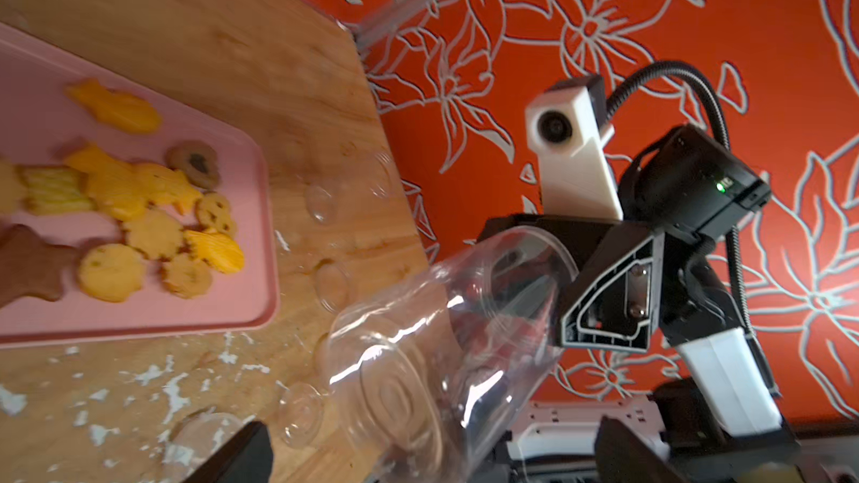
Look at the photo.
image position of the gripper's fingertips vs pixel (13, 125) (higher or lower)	Lower.
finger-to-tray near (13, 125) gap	36.8cm.
